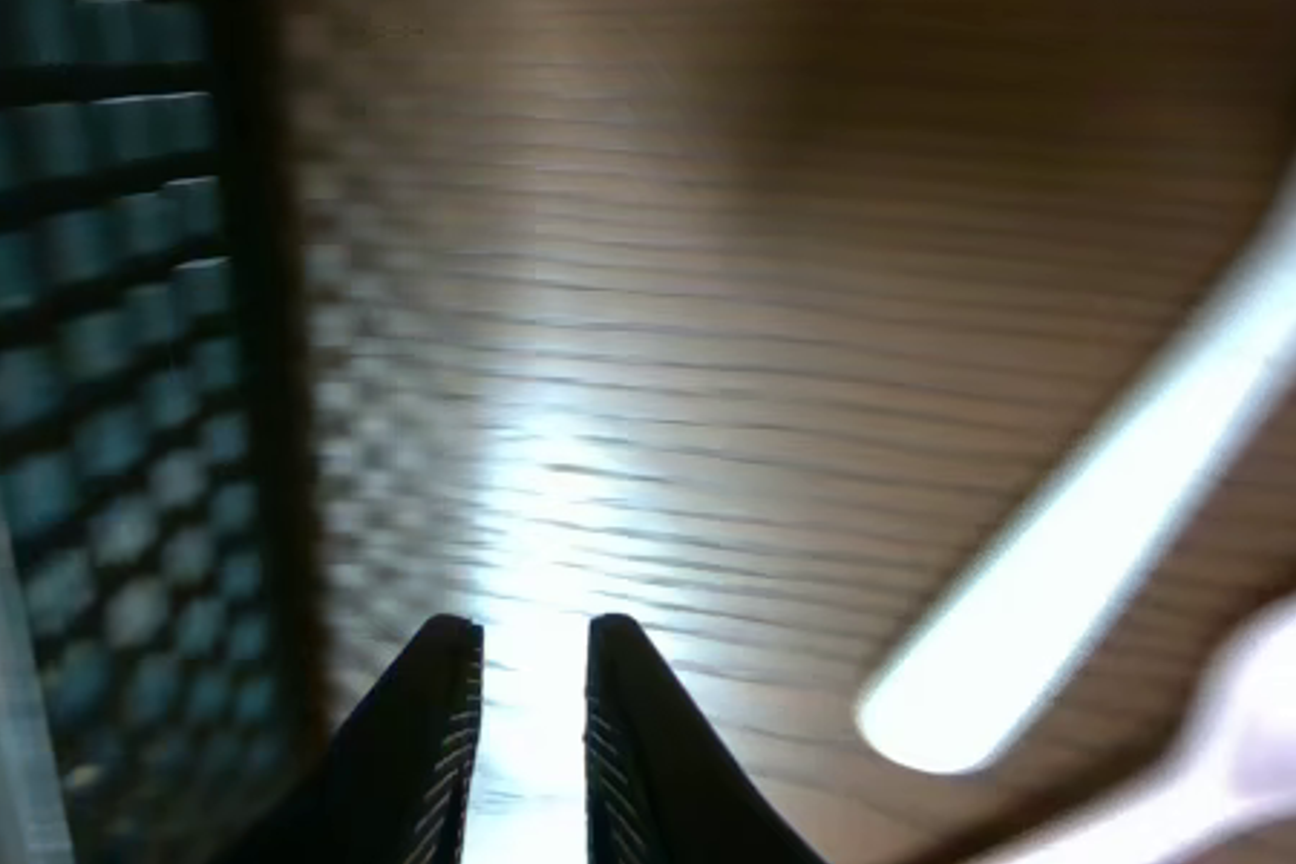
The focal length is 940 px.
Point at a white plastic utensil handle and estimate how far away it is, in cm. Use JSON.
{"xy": [980, 666], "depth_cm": 16.1}
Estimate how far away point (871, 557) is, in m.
0.160
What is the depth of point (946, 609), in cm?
16.0
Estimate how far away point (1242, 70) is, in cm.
13.0
